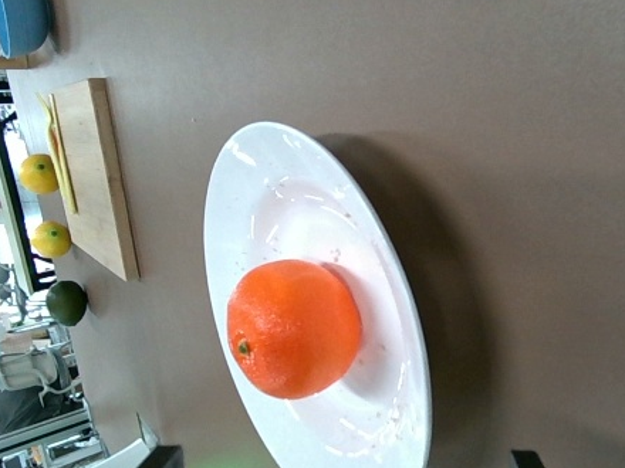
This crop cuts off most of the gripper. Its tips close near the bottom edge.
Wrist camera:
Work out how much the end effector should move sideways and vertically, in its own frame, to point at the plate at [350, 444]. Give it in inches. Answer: The in-plane displacement from the gripper axis to the plate at [350, 444] amounts to 0.4 inches left and 2.5 inches down.
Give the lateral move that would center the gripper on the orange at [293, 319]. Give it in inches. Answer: It comes to 1.3 inches left.
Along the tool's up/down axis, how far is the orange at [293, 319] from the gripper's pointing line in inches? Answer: Should be 0.8 inches up.
